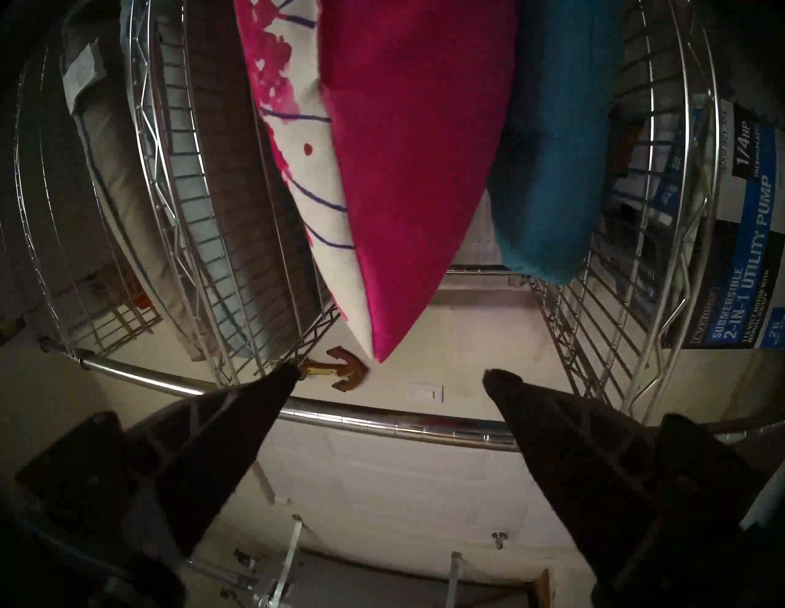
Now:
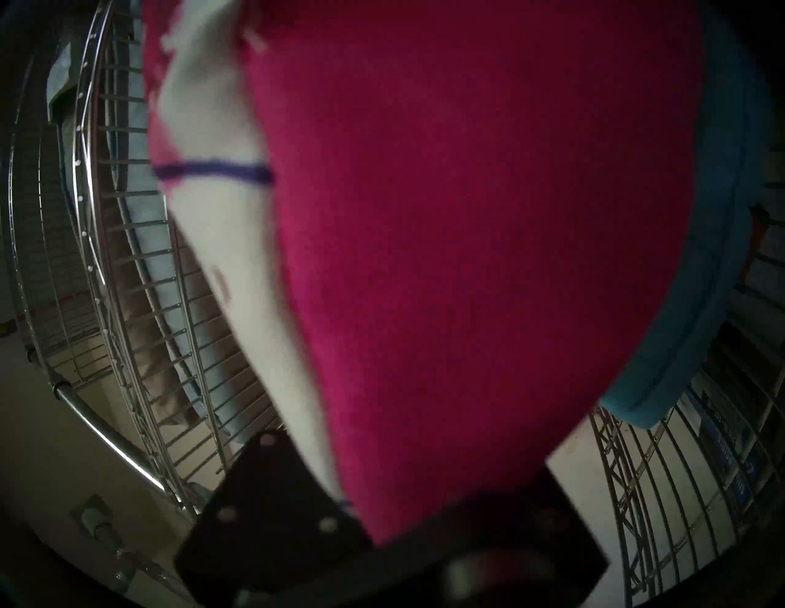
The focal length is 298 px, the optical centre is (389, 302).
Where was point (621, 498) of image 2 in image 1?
[566, 354]
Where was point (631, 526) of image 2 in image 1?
[578, 372]
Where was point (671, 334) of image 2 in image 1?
[560, 205]
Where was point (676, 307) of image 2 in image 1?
[559, 186]
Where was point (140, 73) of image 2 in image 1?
[171, 66]
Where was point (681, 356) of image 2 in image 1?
[572, 221]
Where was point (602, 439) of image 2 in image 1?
[550, 322]
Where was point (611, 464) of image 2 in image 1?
[558, 336]
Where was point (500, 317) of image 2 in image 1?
[417, 155]
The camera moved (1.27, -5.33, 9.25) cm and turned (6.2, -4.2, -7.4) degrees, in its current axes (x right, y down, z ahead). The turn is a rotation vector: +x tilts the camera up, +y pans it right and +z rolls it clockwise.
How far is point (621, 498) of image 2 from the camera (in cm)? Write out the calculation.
In image 1: (566, 354)
Lens distortion: too large to triangulate
Estimated depth ~ 22.6 cm
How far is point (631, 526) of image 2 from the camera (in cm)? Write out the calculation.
In image 1: (578, 372)
Lens distortion: too large to triangulate
Estimated depth ~ 19.2 cm
